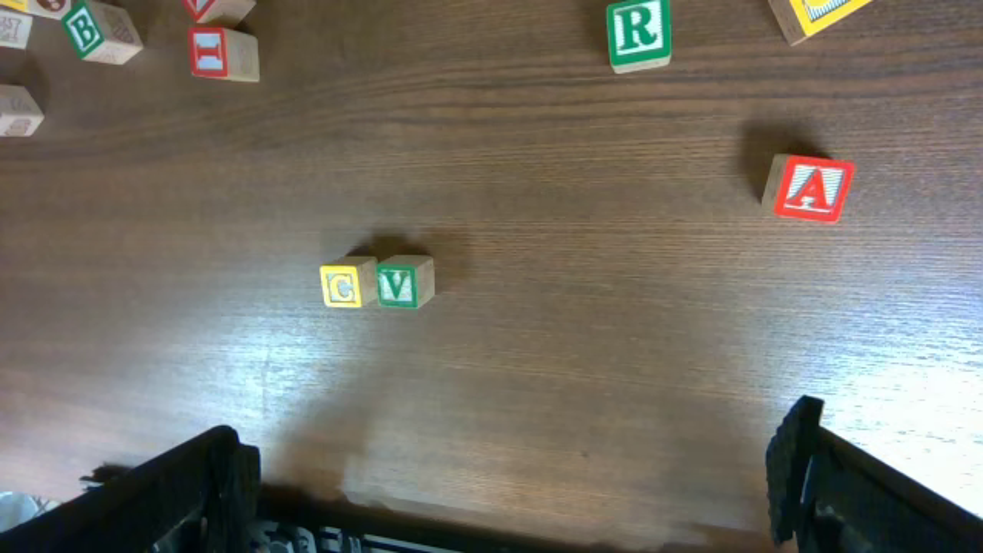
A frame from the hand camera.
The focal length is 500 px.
[request] If you want to line up with the red-lettered block at [223, 48], is it a left or a right move? Format: JSON
[reply] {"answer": "left"}
[request] Robot, how far forward along the approach axis is the red-lettered block at [223, 48] from your fingertips, in centimetres? Format: JSON
[reply] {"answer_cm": 28.6}
[request] From the wrist camera's point of view, how high or low is the red-lettered block at [223, 48] relative to the gripper's aim, in centimetres? Format: JSON Use signs: + is up.
[reply] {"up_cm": 7.2}
